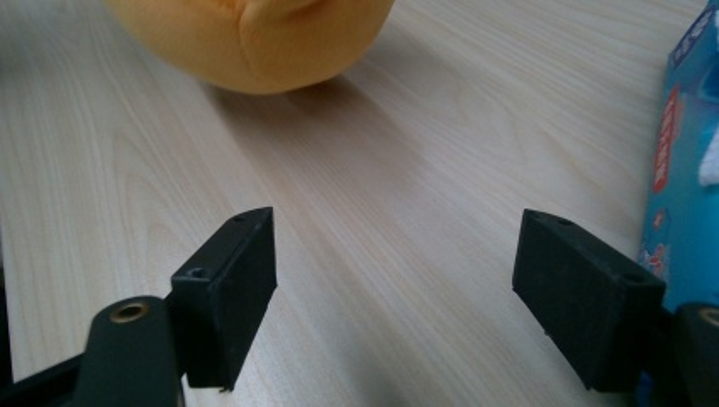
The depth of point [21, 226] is 8 in.
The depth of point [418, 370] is 5 in.
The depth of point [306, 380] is 5 in.
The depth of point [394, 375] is 5 in.
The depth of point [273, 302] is 6 in.
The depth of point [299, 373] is 5 in.
